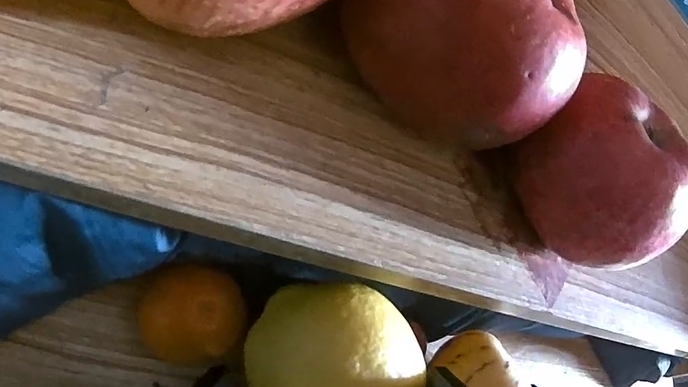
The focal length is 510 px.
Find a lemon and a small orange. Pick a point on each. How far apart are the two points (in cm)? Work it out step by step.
Lemon: at (334, 362), depth ≈ 13.3 cm
Small orange: at (190, 313), depth ≈ 14.3 cm
Offset across the image ≈ 4.4 cm
Depth offset = 14.3 - 13.3 = 1.0 cm
Straight-line distance = sqrt(offset across the image^2 + depth offset^2) = sqrt(4.4^2 + 1.0^2) = 4.5 cm
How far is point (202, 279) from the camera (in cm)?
14.5
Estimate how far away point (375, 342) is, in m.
0.137
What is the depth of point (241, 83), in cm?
11.7
